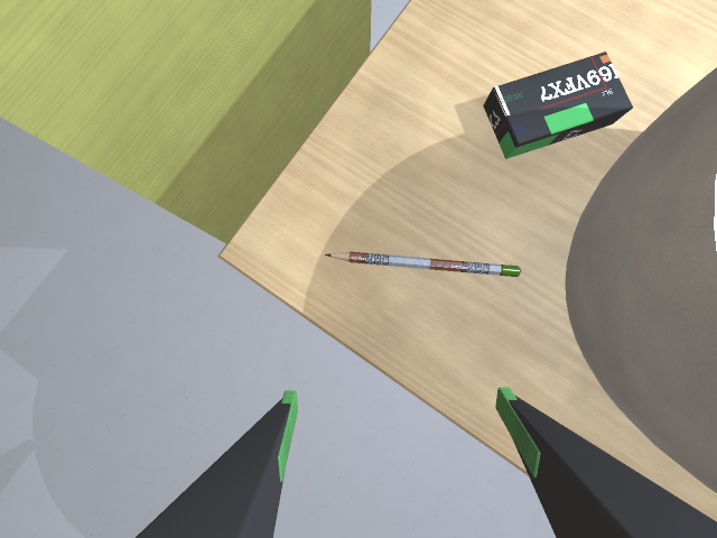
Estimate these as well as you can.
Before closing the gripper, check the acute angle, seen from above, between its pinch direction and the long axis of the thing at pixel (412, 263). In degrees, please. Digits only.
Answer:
6
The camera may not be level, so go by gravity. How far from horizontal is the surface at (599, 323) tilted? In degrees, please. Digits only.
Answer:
82
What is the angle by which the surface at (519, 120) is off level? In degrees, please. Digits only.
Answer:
0
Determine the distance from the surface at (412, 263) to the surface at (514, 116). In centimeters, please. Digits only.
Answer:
12
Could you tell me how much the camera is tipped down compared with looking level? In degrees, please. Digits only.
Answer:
82
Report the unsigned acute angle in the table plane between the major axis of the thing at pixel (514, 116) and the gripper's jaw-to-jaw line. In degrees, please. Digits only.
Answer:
18
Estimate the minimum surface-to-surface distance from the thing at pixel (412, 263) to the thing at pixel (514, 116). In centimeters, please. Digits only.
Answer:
8
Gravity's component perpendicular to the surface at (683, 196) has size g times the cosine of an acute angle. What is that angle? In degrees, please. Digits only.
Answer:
89
